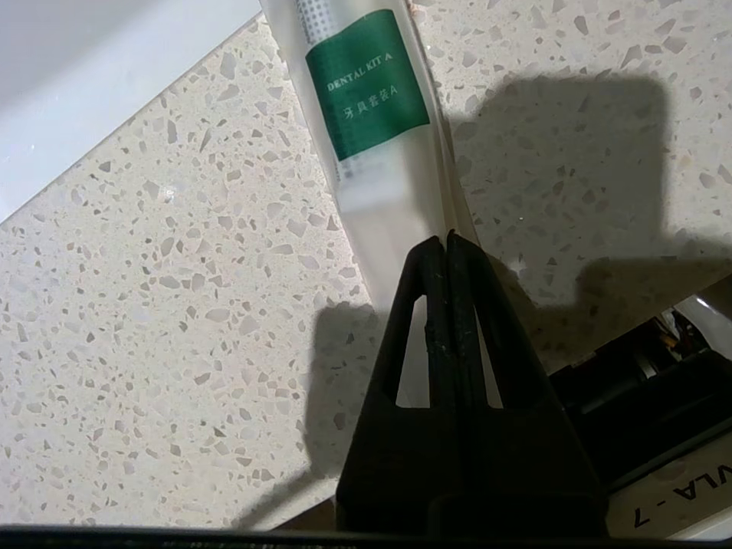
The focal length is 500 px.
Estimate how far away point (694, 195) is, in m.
0.127
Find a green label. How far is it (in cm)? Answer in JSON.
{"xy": [367, 87], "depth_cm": 12.3}
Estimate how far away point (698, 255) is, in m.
0.129
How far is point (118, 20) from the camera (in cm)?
28.8
